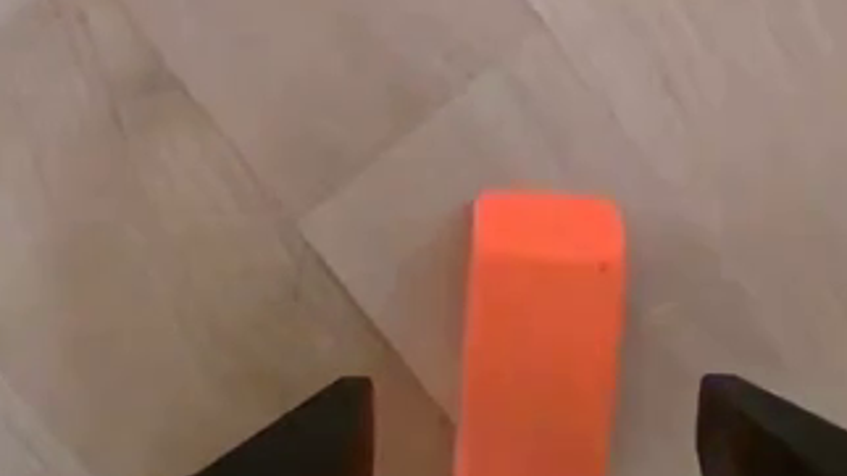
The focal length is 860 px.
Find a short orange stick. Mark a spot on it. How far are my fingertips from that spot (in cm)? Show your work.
Where the fingertips would meet: at (548, 419), depth ≈ 10.9 cm
Short orange stick: at (540, 398), depth ≈ 11.7 cm
Ahead = object depth − fingertip depth = 11.7 − 10.9 = 0.8 cm
Right of the fingertips ≈ 0.0 cm
Down from the fingertips ≈ -0.1 cm
Total distance = √(ahead² + right² + down²) = √(0.8² + 0.0² + (-0.1)²) = 0.8 cm
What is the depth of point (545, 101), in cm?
12.4
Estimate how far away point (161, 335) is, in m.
0.125
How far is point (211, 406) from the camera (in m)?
0.126
